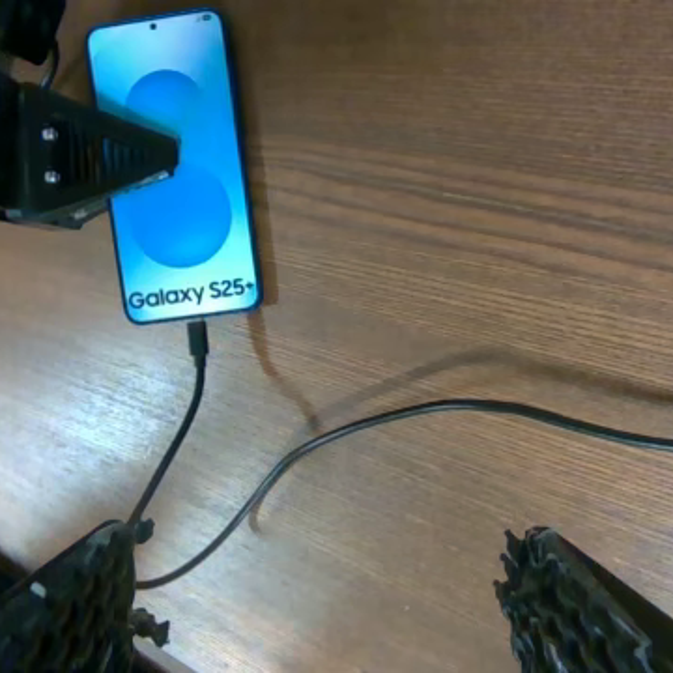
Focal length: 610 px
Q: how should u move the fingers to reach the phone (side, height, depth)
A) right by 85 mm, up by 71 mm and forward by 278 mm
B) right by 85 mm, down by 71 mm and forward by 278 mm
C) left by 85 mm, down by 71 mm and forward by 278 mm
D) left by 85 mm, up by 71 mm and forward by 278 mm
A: D
